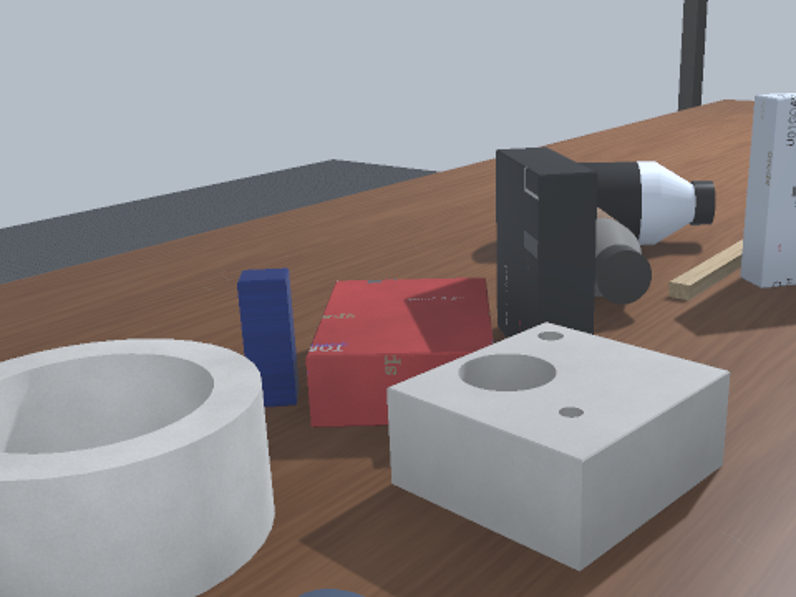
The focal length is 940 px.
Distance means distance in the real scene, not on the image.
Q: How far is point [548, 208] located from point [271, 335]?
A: 128 mm.
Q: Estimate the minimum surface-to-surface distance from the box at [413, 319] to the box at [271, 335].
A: 9 mm.
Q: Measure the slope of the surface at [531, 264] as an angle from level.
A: 90 degrees.
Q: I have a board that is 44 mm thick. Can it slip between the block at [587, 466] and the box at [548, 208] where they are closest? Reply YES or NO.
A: NO.
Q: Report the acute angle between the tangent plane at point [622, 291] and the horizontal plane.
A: 90 degrees.
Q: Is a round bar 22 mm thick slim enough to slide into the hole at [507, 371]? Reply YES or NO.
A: YES.
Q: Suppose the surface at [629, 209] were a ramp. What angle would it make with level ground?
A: 86 degrees.
